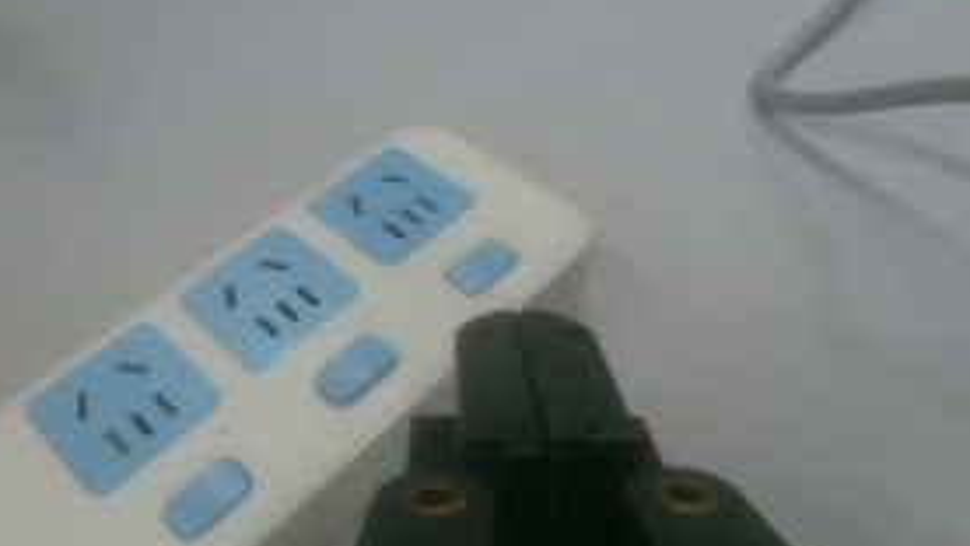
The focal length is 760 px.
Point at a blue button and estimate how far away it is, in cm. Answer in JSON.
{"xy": [218, 488], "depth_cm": 15.9}
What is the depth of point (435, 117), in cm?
27.1
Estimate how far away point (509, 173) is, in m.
0.210
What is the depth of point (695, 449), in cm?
19.1
